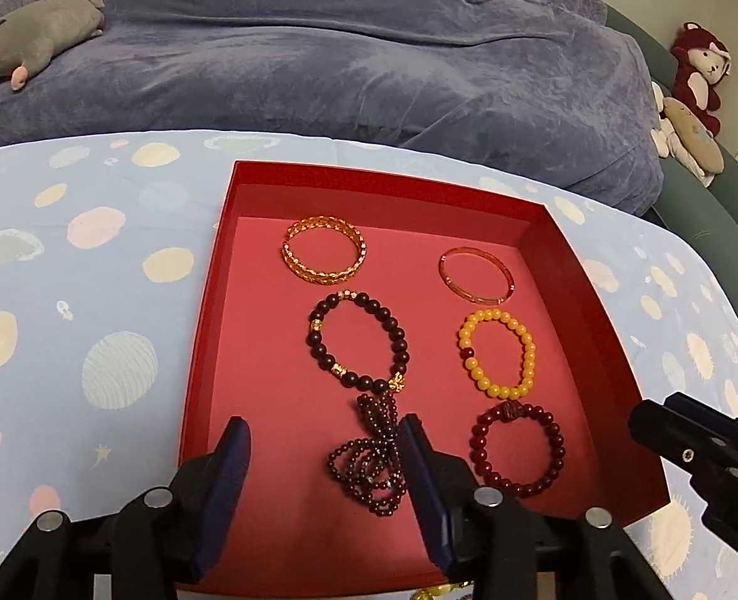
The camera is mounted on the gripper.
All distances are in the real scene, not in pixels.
Query: need distance the point at [123, 115] to the point at [598, 153]
Result: 115 cm
Query: Can you tell me whether the point at [57, 535] or the point at [123, 115] is closer to the camera?
Result: The point at [57, 535]
Query: So how far is the point at [644, 217] from the point at [278, 223]?
Result: 123 cm
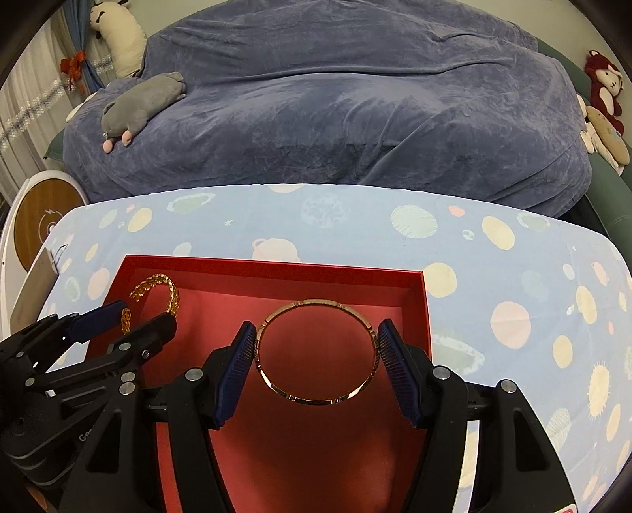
Query: need distance the point at [206, 120] to the point at [270, 68]
Result: 41 cm
Query: Can you tell me whether the point at [477, 170] or the point at [335, 319] is closer to the camera?
Result: The point at [335, 319]
Query: So how far is the point at [335, 319] from the point at [219, 272]?
Result: 9 cm
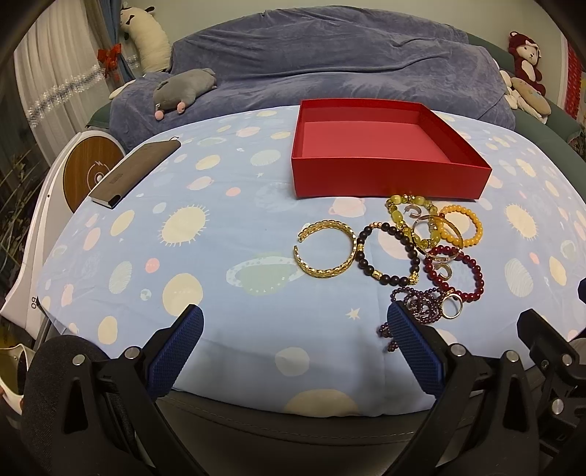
Query: need distance the point at [245, 367] to the point at [267, 114]
Result: 50 cm
Query: Can you tell me whether the point at [227, 95] or the point at [213, 205] is closer to the camera?
Result: The point at [213, 205]
Query: So how far is the point at [429, 157] from the point at [213, 205]?
Result: 32 cm
